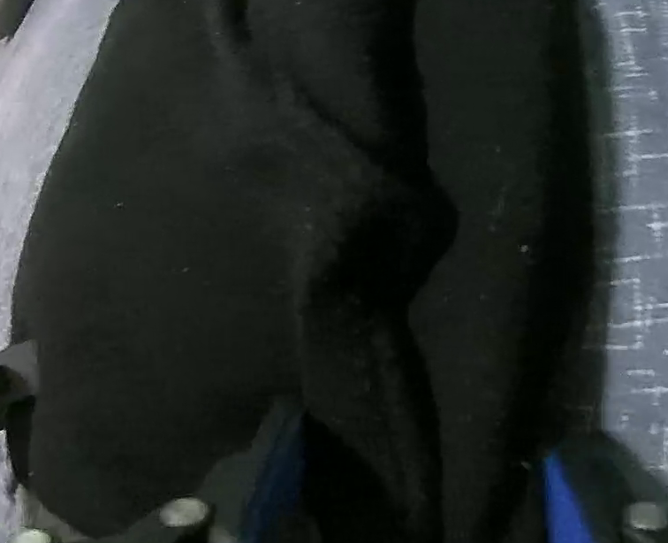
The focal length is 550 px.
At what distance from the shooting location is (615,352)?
0.337ft

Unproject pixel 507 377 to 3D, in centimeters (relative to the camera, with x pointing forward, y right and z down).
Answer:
(9.5, 3.1, 1.9)

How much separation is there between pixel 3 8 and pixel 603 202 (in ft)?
3.48

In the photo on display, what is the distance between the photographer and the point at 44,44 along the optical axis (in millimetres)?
573

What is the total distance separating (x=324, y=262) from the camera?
0.11m

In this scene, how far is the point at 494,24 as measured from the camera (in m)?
0.12

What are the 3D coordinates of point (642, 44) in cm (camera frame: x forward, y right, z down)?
(11.7, 7.8, -6.0)

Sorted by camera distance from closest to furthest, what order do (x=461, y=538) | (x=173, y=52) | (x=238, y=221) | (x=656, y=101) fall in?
(x=461, y=538) < (x=656, y=101) < (x=238, y=221) < (x=173, y=52)

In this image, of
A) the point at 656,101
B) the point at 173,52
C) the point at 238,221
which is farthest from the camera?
the point at 173,52

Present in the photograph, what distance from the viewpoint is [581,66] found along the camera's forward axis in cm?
12.5

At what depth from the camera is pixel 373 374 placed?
10.6 cm

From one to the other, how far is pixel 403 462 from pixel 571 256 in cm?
5.5

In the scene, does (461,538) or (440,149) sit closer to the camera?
(461,538)

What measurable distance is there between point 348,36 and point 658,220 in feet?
0.28

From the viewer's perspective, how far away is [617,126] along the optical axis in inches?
4.58

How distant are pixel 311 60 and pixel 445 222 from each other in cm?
5.5

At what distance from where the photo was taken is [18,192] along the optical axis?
423 mm

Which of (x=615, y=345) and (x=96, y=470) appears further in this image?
(x=96, y=470)

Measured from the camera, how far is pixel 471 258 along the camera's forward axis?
4.13 inches

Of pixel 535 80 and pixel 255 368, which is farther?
pixel 255 368

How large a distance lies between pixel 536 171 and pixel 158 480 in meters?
0.12

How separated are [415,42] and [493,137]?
0.04 metres

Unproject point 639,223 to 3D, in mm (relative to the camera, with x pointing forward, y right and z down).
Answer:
(107, 67, -11)
